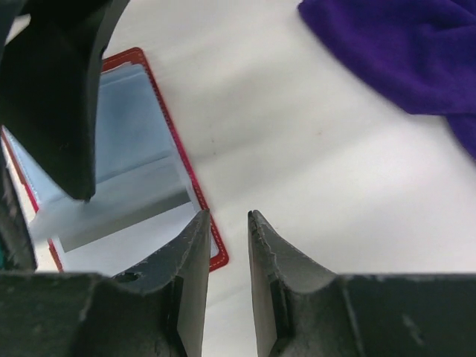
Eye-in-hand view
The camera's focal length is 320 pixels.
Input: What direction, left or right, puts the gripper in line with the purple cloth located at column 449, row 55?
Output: Right.
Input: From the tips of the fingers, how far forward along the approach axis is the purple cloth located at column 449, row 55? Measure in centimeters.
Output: 13.2 cm.
